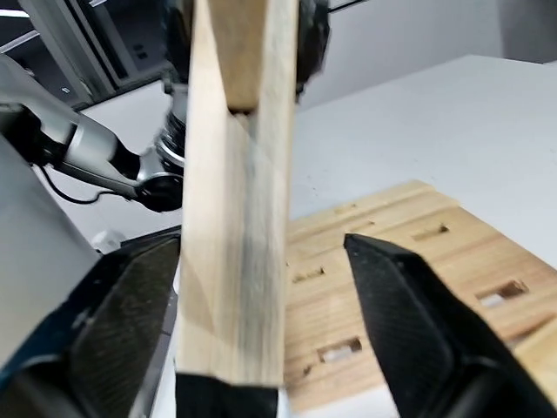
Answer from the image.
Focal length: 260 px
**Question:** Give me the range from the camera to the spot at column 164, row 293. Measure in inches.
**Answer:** 3.3

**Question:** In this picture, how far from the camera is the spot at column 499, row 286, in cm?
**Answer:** 20.2

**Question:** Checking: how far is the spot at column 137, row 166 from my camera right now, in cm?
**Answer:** 35.1

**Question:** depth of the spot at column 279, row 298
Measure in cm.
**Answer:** 9.7

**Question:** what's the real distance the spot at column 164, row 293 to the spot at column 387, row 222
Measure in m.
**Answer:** 0.289

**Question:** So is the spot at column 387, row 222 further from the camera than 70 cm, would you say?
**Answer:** No.

